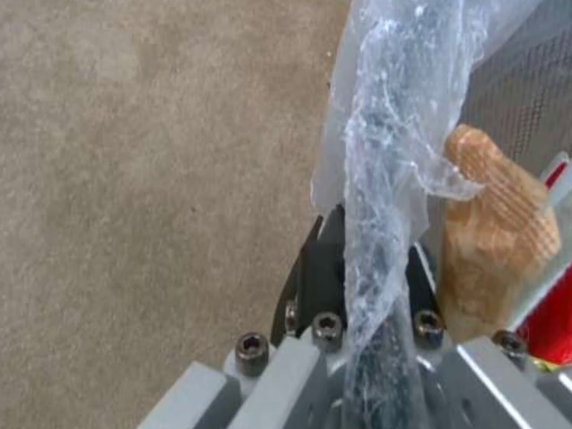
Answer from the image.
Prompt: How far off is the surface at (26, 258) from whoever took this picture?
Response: About 0.405 metres.

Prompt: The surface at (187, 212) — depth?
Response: About 0.458 metres.

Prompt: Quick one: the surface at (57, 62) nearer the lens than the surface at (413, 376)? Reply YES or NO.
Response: NO.

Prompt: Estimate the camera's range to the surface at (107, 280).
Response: About 0.409 metres.

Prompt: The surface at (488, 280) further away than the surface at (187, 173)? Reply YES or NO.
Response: NO.

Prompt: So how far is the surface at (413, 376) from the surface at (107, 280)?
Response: About 0.387 metres.

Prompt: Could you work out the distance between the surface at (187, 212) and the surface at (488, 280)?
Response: About 0.387 metres.

